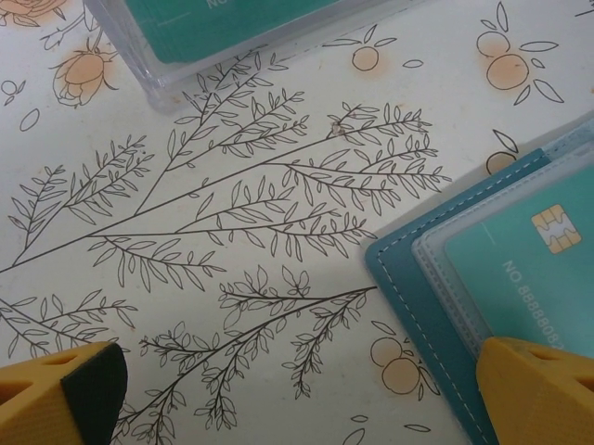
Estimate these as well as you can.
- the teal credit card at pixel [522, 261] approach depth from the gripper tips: 1.2 centimeters
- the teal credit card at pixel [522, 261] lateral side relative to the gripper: right
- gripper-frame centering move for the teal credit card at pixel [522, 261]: right: 5.8 centimeters and up: 2.2 centimeters
